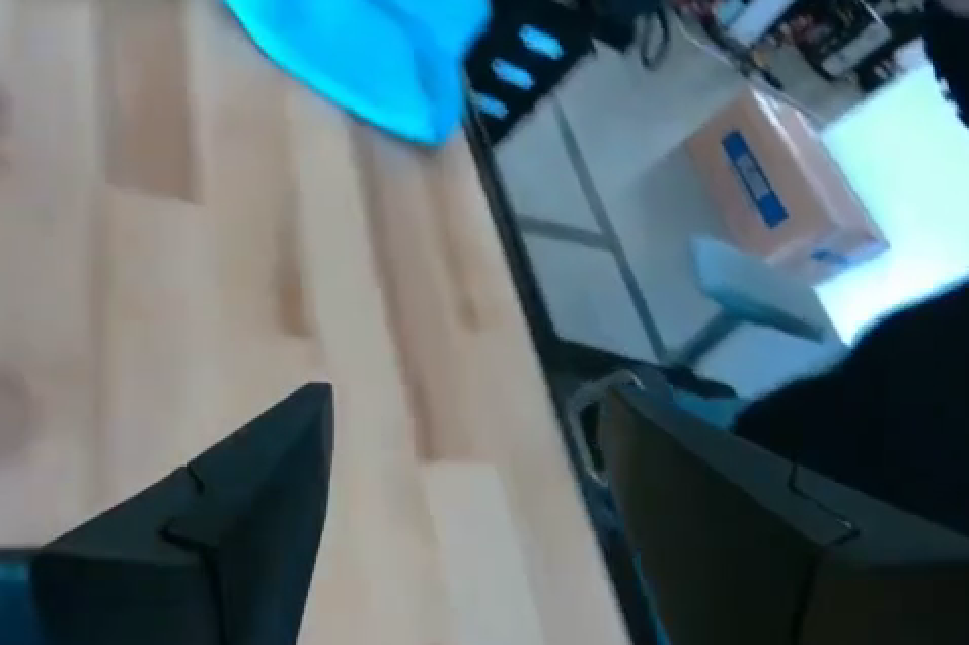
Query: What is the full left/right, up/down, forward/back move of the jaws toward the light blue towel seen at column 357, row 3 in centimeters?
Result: left 4.9 / up 9.1 / forward 34.2
